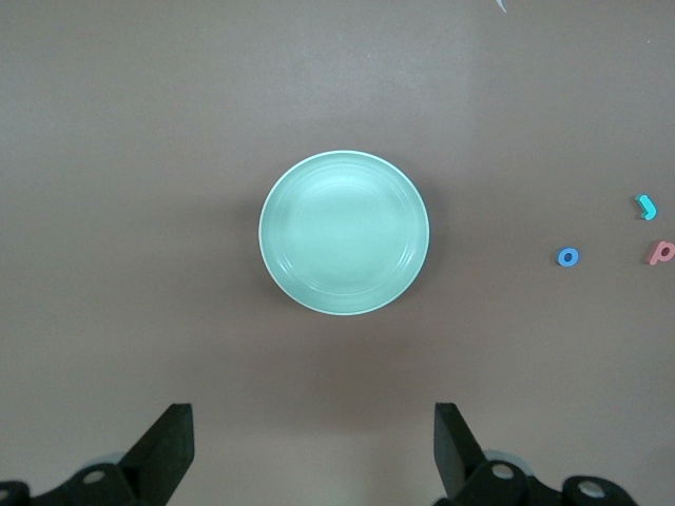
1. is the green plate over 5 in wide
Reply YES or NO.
YES
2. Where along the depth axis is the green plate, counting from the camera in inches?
The estimated depth of the green plate from the camera is 19.7 in.
